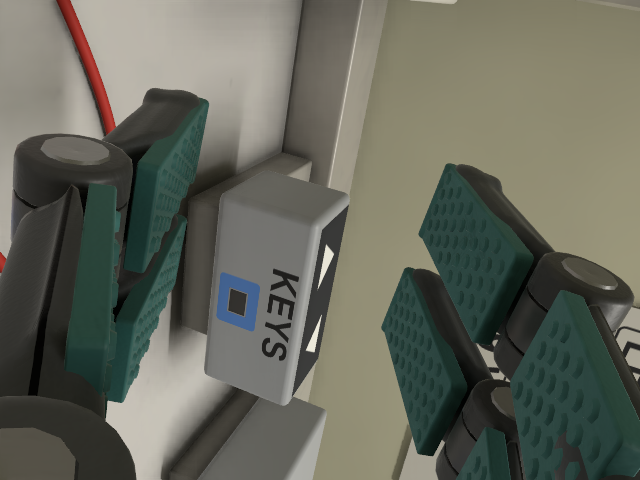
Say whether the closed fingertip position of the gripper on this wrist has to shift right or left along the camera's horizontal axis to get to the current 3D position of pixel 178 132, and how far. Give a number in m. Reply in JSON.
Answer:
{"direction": "left", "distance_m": 0.023}

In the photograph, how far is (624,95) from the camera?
420mm

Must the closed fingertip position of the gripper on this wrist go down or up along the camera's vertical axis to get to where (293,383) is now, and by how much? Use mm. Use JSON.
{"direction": "down", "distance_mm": 72}

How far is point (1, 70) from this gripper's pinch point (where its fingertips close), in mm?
113

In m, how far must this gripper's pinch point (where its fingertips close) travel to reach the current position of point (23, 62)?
0.115

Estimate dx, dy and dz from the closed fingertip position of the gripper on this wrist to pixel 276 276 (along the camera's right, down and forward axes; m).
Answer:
(-0.018, 0.014, 0.142)

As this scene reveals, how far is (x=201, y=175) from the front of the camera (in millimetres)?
299

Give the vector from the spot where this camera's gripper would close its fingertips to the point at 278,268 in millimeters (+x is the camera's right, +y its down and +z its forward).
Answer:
(-16, 10, 140)

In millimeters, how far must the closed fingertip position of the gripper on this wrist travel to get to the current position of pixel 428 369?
37

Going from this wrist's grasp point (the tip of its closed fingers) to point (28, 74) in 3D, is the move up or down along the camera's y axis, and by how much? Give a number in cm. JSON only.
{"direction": "up", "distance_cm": 5.5}

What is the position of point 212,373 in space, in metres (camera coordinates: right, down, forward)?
(-0.059, 0.073, 0.309)

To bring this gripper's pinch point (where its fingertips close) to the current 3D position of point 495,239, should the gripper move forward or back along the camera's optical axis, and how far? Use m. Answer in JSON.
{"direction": "back", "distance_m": 0.025}

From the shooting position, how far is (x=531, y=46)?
431 mm

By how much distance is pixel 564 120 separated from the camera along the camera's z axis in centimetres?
44.1

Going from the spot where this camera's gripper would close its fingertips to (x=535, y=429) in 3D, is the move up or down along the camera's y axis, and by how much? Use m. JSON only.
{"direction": "down", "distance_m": 0.023}

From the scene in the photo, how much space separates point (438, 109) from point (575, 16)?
0.119 meters

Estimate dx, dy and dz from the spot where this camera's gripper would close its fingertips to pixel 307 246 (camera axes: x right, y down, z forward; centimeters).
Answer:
(-0.2, -0.1, 13.1)

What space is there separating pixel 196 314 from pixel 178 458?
0.128m

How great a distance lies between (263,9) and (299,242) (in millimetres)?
138

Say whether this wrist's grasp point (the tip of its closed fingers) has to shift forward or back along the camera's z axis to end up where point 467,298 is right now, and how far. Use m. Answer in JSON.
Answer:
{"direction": "back", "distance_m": 0.019}
